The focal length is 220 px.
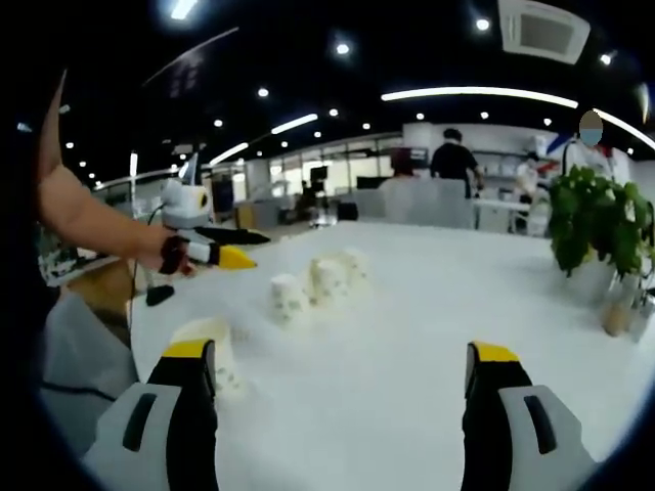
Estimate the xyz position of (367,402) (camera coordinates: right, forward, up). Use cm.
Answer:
(3.3, 19.4, -16.9)

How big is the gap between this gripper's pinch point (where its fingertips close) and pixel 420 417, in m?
0.145

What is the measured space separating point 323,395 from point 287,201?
5.723 meters

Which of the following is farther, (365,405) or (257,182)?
(257,182)

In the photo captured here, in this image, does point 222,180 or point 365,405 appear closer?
point 365,405

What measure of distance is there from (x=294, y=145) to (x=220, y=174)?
7.294 feet

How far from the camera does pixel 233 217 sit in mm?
5504

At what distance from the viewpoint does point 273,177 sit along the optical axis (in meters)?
5.513

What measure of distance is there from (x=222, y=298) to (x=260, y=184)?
570.9 centimetres

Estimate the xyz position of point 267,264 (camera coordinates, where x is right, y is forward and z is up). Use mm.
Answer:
(-223, 663, -49)

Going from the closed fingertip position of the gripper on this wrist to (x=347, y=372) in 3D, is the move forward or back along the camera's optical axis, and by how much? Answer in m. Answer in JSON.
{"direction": "forward", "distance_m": 0.115}

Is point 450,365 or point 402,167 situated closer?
point 450,365

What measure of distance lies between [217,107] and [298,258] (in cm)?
398.9

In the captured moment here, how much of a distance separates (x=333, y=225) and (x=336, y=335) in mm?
956

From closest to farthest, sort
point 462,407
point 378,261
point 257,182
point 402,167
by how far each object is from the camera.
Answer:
1. point 462,407
2. point 378,261
3. point 402,167
4. point 257,182

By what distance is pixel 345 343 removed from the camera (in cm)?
30.0

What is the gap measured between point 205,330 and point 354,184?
18.594 feet

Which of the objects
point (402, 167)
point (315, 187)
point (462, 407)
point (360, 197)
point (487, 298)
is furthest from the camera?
point (315, 187)

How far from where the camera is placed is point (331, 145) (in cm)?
538.7

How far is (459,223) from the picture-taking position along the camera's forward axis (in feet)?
3.226

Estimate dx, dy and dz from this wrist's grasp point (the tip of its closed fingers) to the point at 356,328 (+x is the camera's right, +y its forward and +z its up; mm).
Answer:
(19, 206, -74)

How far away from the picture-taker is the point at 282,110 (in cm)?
372.5

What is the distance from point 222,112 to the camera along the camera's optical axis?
310.1cm

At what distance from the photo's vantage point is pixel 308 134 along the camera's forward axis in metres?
5.303

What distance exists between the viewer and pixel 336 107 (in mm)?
3885

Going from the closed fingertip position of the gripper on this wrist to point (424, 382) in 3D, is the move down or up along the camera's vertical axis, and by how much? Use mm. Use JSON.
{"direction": "down", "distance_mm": 104}

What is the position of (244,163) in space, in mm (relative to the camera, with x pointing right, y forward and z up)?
(-2571, 5225, 2351)
